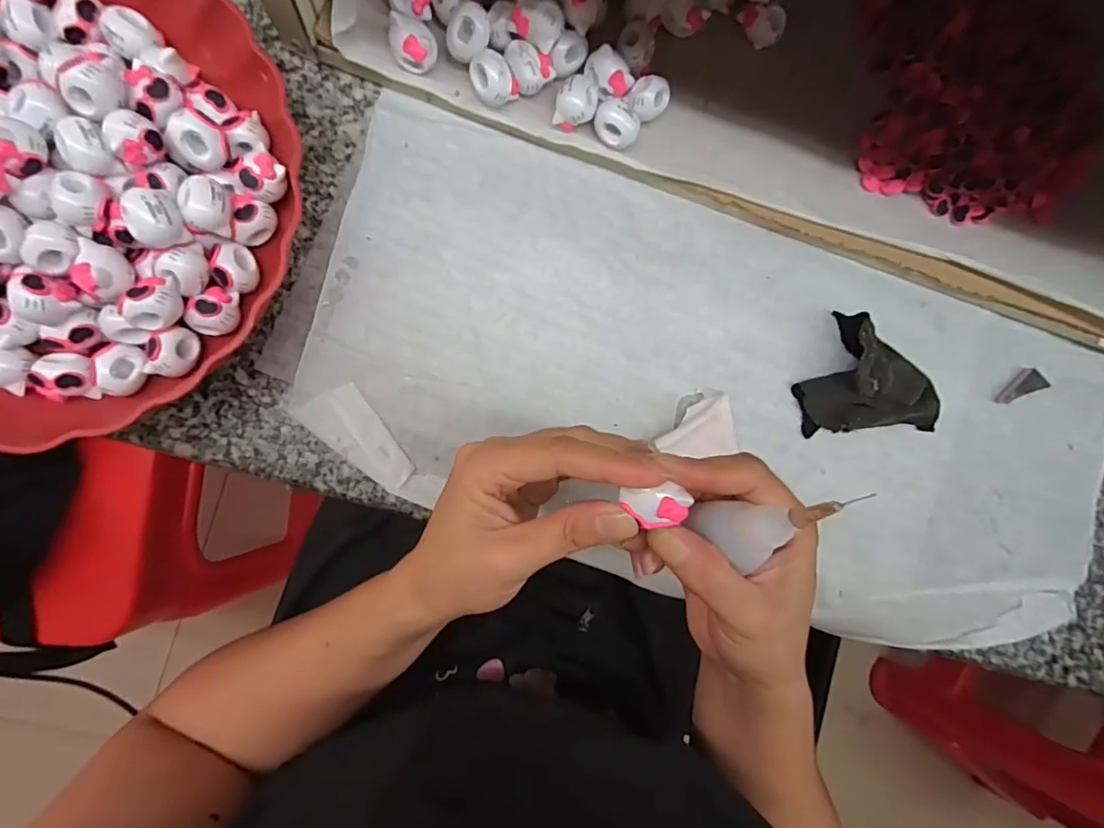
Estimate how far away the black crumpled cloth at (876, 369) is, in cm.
31.9
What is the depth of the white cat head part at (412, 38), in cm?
27.3
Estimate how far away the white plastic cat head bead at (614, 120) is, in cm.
28.9
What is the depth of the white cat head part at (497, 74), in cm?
27.9
